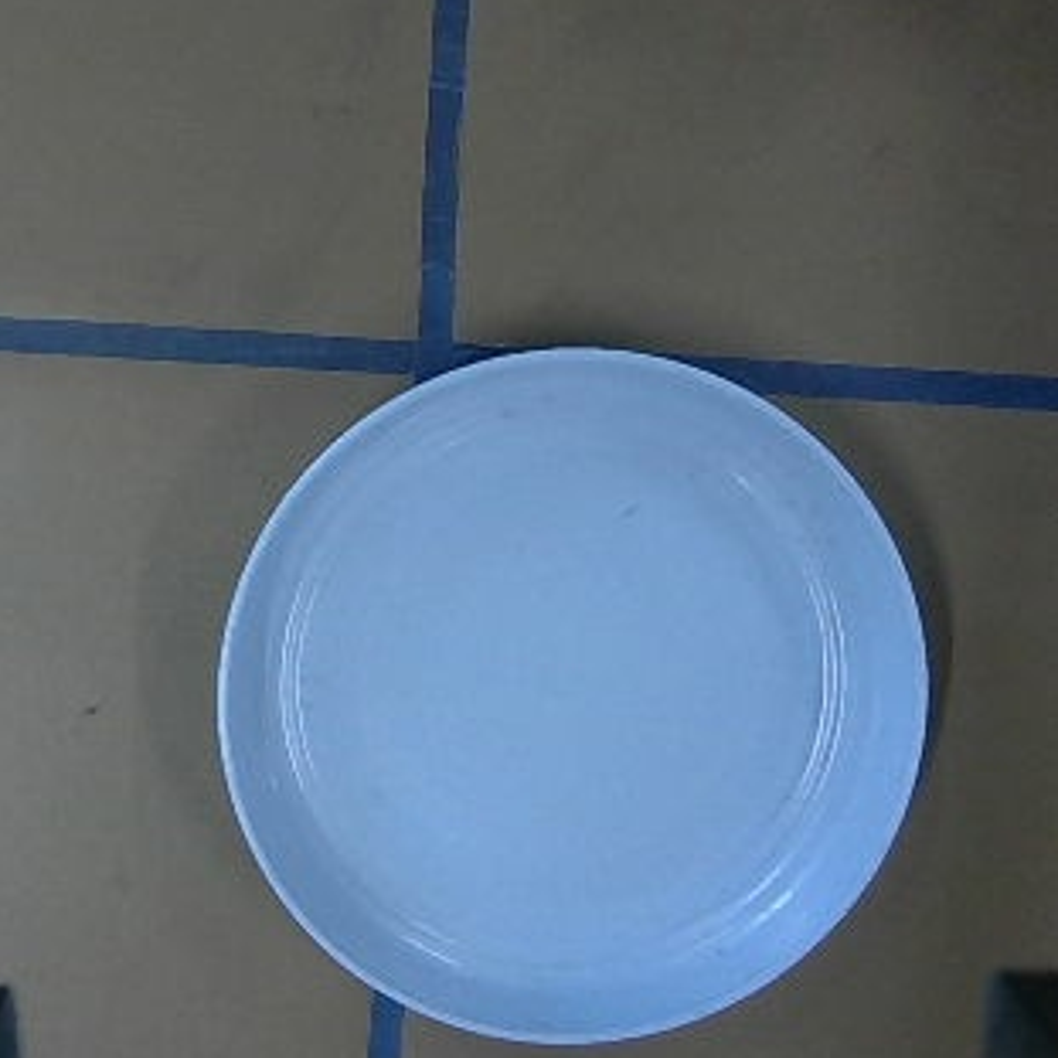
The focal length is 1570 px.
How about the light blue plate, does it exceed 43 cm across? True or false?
false
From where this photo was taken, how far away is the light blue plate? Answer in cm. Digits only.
46.7
